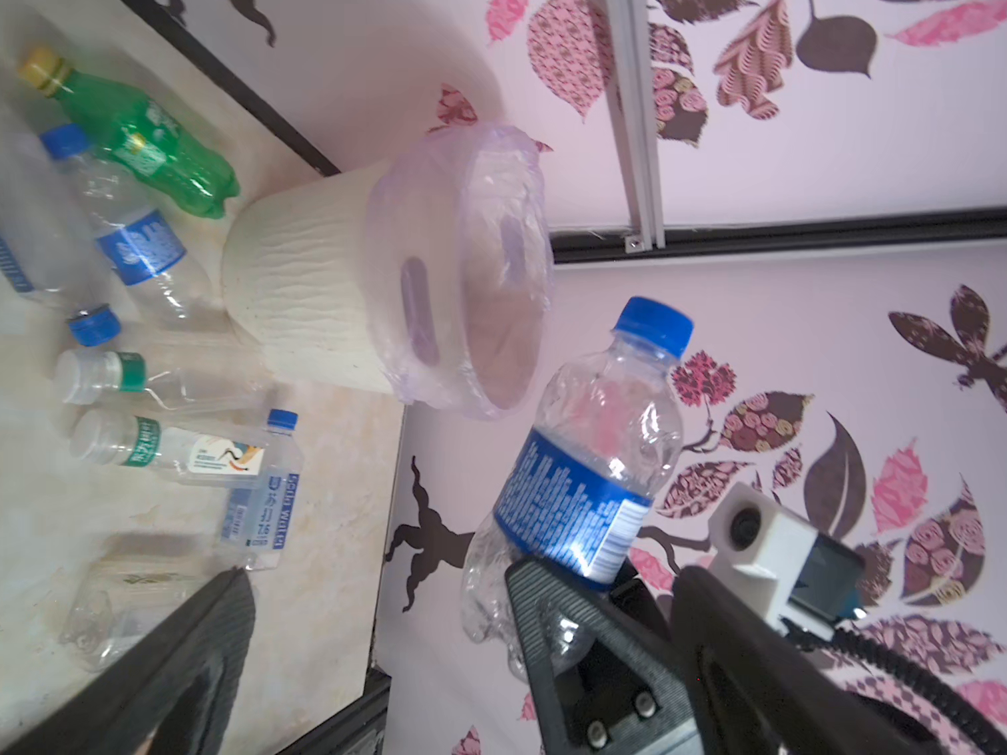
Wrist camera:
Query: Assuming grippers parked at each side edge of the image and the closer one picks things up, will the left gripper pick up the green bottle at (128, 126)?
[1] yes [2] no
Result: [1]
Query: A shout from the camera bounces off each object. Which of the green bottle at (128, 126) or the blue cap at (648, 320) sends its echo back slower?
[1] the green bottle [2] the blue cap
Result: [1]
Query: If this image were projected onto a thin screen and watched from behind the screen, would the green bottle at (128, 126) appear to the right or left of the blue cap at (648, 320)?
[1] left [2] right
Result: [2]
Query: If you crop this photo from the bottom edge upward, is the blue cap at (648, 320) the last of the two to be cut away, compared with the green bottle at (128, 126)?
[1] no [2] yes
Result: [1]
Query: If the green bottle at (128, 126) and the blue cap at (648, 320) were slid sideways until both sat on one line of sight from the camera, which would block the view of the other, the blue cap at (648, 320) or the green bottle at (128, 126)?
[1] the green bottle [2] the blue cap
Result: [2]
Query: Reading the picture downward from its upper edge, which comes last, the blue cap at (648, 320) or the green bottle at (128, 126)?
[1] the blue cap [2] the green bottle
Result: [1]
